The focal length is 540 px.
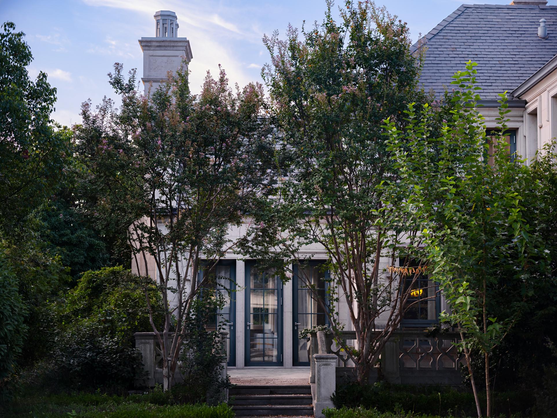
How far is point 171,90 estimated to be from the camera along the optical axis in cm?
1085

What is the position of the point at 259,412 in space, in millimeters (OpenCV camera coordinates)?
(-369, 3843, 10281)

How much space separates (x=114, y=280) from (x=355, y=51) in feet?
21.1

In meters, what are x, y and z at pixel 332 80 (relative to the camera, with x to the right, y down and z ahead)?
(1.01, -2.39, 10.14)

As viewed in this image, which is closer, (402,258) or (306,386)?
(306,386)

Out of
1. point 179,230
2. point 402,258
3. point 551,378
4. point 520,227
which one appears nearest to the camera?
point 520,227

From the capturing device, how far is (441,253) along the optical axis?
6.58 meters

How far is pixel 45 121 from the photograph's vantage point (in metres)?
8.68

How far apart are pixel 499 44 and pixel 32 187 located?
1233 cm

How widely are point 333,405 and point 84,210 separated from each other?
19.2ft

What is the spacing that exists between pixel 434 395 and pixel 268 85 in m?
6.56

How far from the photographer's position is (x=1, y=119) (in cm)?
795

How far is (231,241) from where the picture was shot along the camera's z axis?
11.5 metres

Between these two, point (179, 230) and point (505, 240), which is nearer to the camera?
point (505, 240)

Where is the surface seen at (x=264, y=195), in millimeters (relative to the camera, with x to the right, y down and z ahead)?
(-267, -258, 10578)

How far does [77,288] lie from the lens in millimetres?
13249

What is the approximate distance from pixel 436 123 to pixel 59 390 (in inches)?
333

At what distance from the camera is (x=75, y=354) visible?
34.6ft

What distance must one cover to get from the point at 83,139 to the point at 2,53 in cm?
231

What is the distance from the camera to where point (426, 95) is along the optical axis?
444 inches

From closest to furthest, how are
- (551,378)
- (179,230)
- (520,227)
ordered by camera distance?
(520,227), (551,378), (179,230)

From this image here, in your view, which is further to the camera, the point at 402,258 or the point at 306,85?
the point at 402,258

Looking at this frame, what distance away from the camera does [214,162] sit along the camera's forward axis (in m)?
10.3
